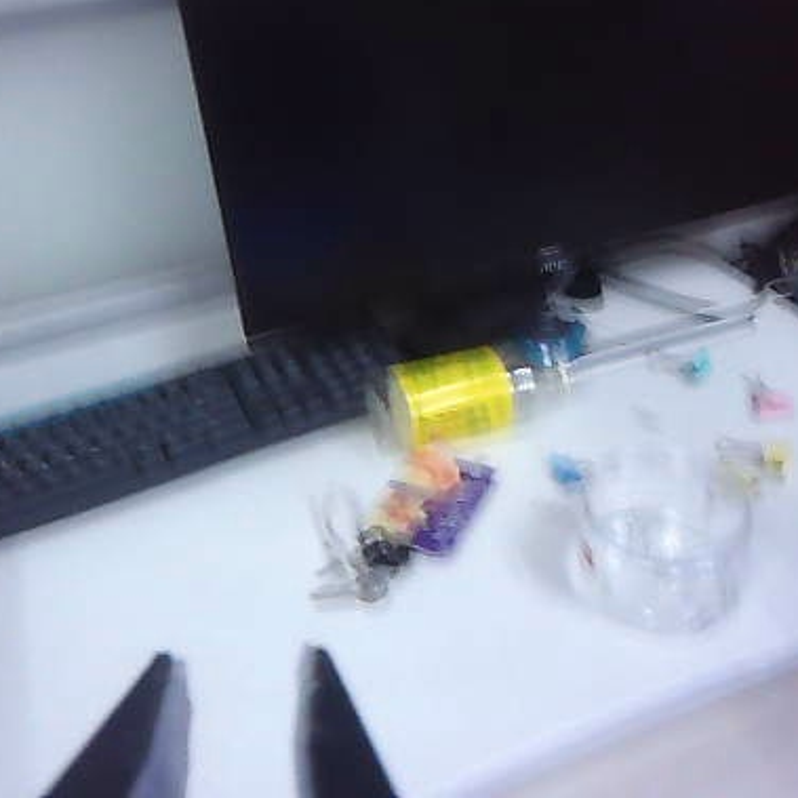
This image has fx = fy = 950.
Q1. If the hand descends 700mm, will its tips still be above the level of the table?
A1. nope

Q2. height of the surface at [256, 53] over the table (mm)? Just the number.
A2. 311

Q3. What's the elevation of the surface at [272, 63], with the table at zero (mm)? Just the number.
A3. 302

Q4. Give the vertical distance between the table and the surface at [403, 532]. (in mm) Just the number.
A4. 0

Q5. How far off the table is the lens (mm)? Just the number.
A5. 490

